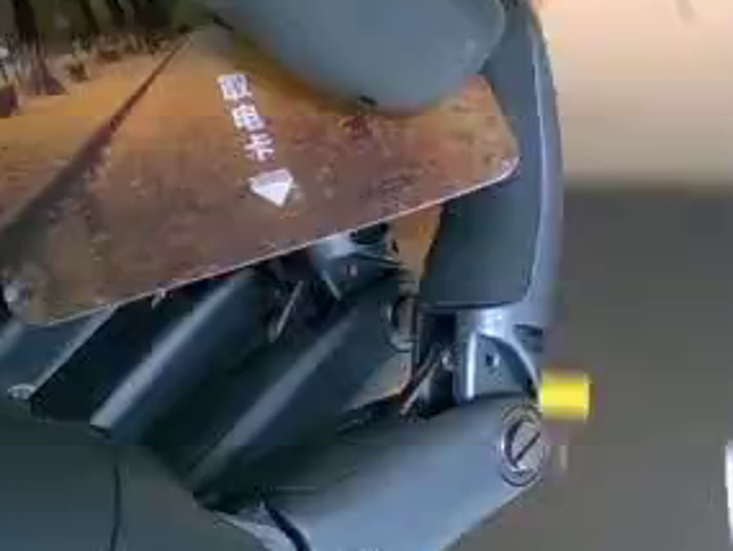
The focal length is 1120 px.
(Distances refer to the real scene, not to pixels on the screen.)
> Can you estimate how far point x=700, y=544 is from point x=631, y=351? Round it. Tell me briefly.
approx 8 cm
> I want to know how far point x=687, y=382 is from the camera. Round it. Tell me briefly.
Looks like 40 cm.
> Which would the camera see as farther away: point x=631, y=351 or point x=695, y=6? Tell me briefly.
I think point x=631, y=351.
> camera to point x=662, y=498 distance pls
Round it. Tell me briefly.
37 cm.
